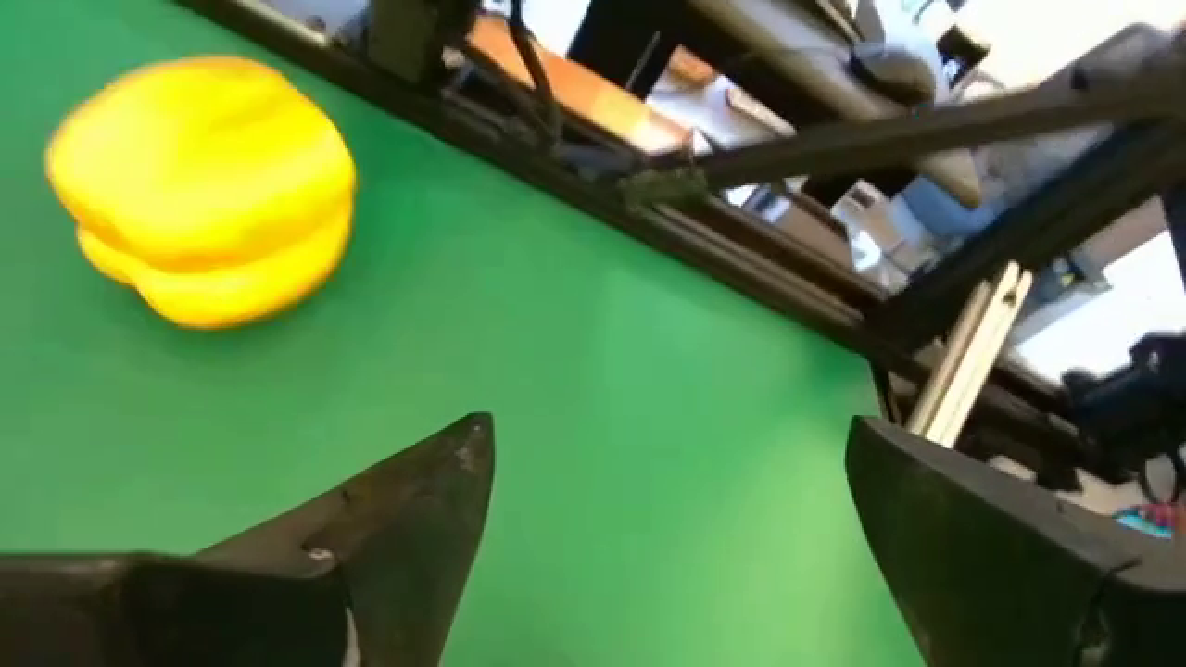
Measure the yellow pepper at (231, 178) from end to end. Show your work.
Actual size ≈ 8.3 cm
Endpoints: (83, 247), (337, 130)
Size in the image = √((337 − 83)² + (247 − 130)²) = 280 px
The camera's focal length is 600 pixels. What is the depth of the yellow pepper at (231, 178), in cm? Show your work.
Distance from the camera = focal length × actual size ÷ size in the image = 600 × 8.3 ÷ 280 = 17.8 cm
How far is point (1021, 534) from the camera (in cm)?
6.5
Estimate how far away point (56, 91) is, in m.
0.246
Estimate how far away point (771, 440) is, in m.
0.336
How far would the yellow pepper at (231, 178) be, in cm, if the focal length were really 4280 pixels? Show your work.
Distance from the camera = focal length × actual size ÷ size in the image = 4280 × 8.3 ÷ 280 = 126.9 cm
